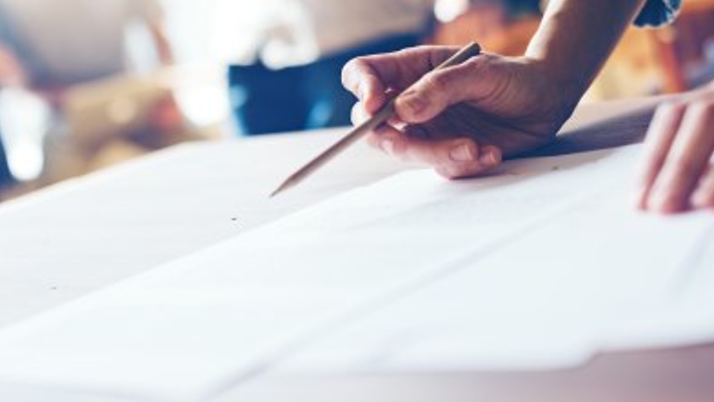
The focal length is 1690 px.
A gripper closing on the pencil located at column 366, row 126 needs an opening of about 0.006 metres.
